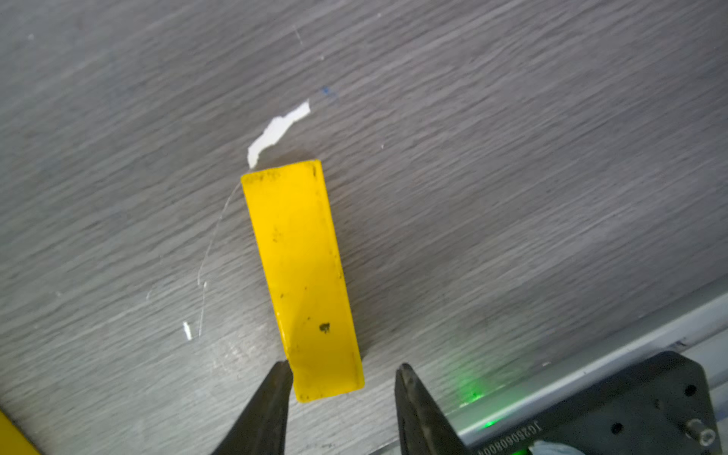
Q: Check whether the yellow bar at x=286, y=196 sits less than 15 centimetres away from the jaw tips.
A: Yes.
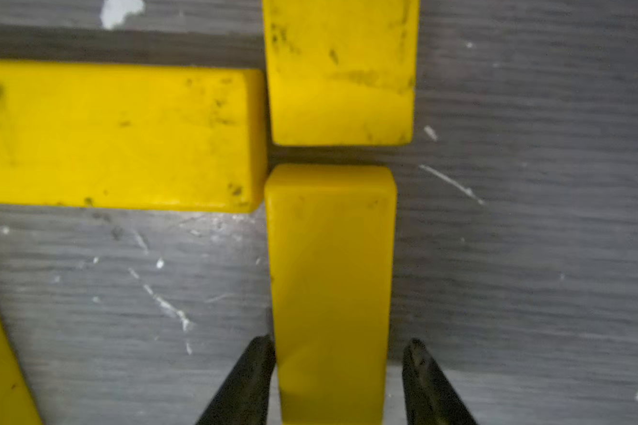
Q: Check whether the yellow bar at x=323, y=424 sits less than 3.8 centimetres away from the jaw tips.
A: Yes.
